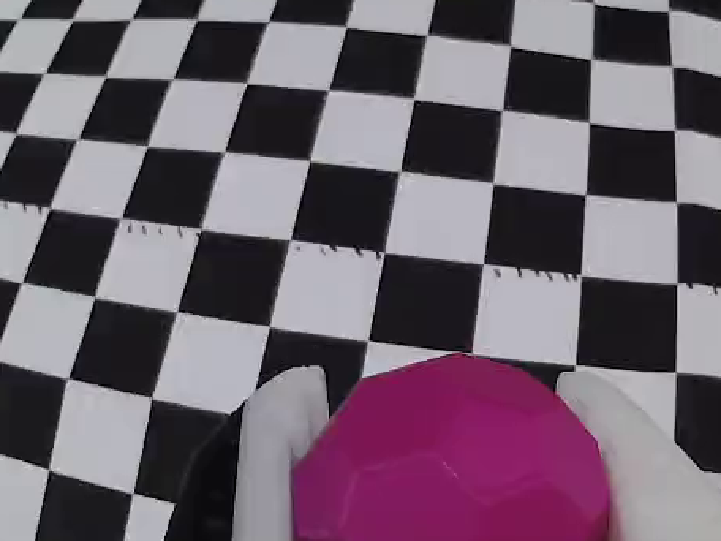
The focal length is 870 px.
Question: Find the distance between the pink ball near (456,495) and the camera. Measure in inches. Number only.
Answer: 3.2

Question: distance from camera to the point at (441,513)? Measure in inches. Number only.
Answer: 3.2

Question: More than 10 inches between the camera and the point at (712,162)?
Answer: no

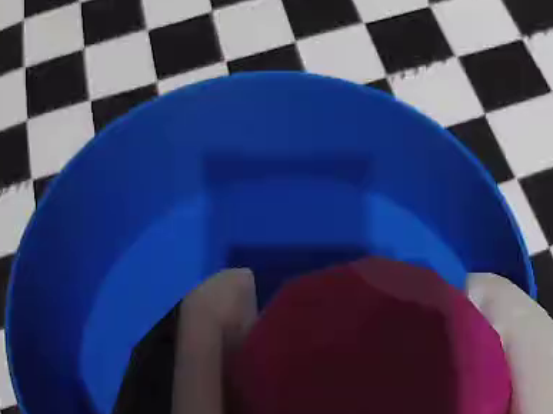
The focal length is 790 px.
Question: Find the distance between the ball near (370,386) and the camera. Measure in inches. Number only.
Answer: 3.2

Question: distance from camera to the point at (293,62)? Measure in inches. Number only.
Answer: 8.6

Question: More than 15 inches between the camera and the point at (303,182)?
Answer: no

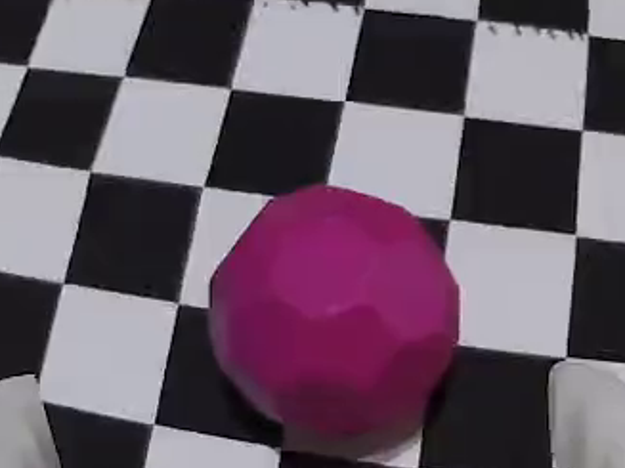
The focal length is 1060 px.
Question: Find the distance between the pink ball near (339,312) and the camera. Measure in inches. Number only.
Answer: 5.0

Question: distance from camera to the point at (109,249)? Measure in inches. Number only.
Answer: 6.6

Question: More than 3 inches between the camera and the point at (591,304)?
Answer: yes

